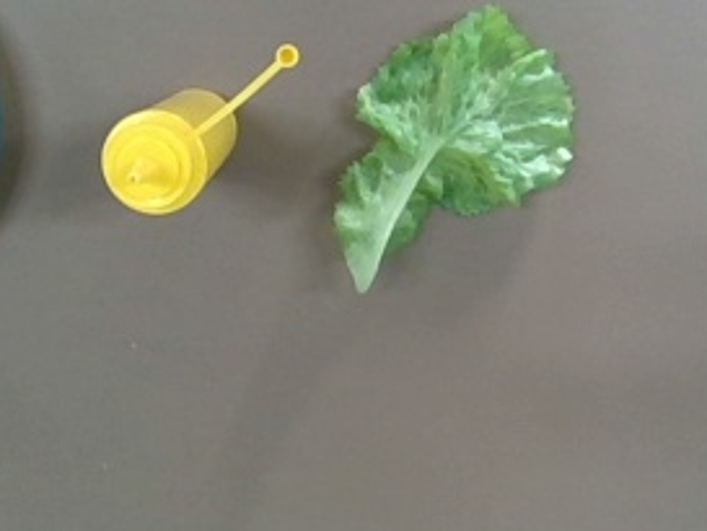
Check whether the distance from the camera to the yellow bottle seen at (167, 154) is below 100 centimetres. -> Yes.
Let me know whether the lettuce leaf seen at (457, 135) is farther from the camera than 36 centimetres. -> Yes.
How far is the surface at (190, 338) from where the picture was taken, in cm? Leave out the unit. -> 61.5
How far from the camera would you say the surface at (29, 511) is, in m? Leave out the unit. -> 0.642
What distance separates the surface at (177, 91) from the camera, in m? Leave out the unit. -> 0.578
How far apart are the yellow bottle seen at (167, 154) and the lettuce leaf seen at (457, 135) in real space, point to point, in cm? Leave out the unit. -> 19.6
